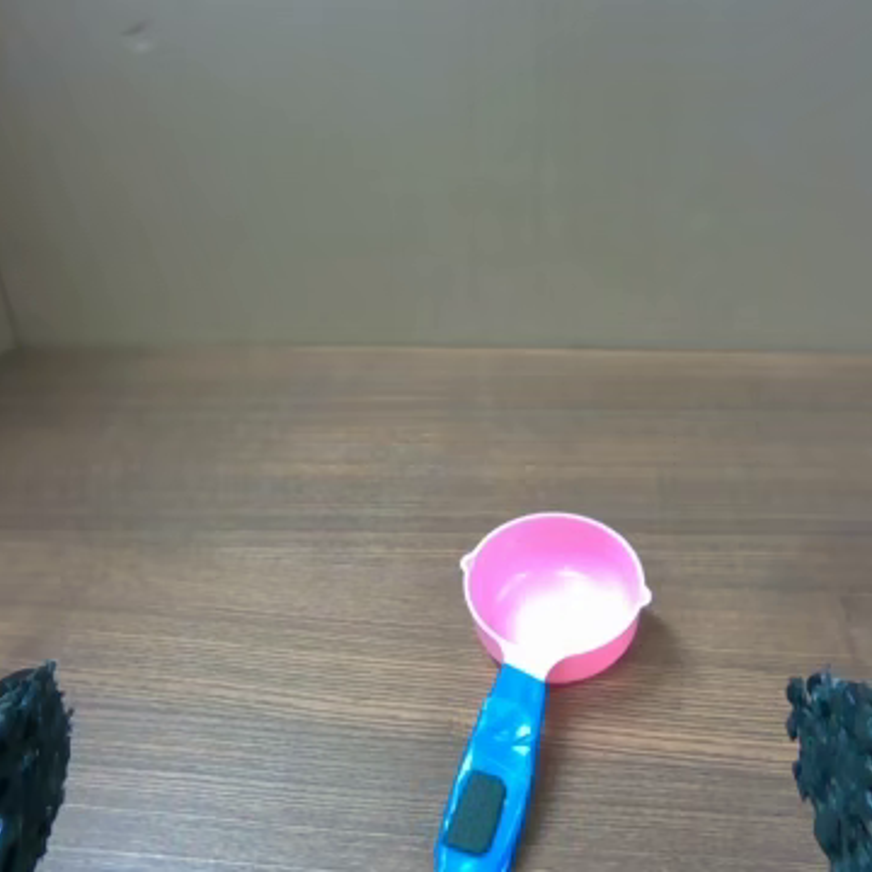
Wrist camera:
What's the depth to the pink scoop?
roughly 13.8 inches

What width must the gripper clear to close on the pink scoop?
roughly 2.8 inches

